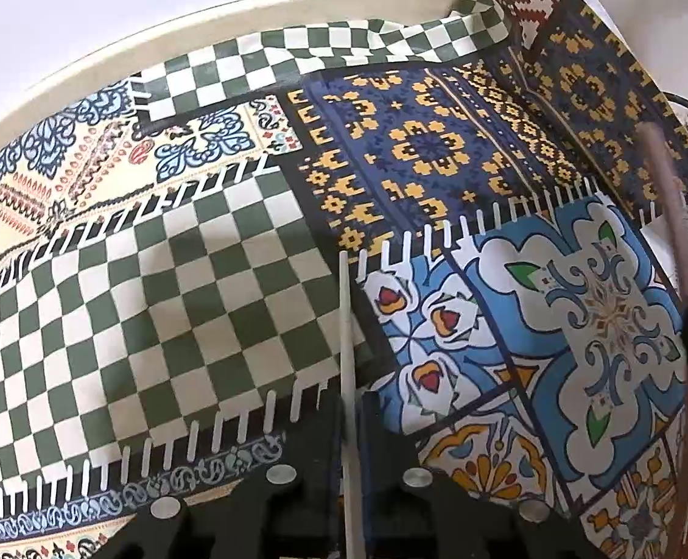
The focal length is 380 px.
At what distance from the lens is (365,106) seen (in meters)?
0.19

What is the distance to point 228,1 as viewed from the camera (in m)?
0.17

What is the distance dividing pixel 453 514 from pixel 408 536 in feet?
0.03

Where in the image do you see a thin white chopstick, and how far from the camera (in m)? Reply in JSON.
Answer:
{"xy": [349, 332], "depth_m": 0.134}

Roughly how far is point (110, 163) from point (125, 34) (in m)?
0.08

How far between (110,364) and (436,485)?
0.12 meters

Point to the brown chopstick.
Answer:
[674, 222]

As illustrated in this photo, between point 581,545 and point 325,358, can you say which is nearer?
point 581,545

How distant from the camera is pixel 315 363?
0.13 meters

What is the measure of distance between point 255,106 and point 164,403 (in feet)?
0.51

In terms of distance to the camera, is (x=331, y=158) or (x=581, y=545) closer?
(x=581, y=545)

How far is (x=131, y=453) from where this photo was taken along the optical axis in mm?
111

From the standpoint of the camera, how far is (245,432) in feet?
0.39

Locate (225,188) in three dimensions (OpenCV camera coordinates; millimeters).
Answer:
(-54, -42, 161)

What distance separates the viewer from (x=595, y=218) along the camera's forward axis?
0.577 feet

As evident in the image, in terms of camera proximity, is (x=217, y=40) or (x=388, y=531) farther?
(x=217, y=40)

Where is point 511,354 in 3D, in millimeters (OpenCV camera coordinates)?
(67, 29, 137)

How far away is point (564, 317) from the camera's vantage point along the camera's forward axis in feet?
0.48

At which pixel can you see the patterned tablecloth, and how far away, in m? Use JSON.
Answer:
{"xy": [169, 295], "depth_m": 0.137}

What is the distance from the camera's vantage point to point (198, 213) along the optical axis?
0.15m
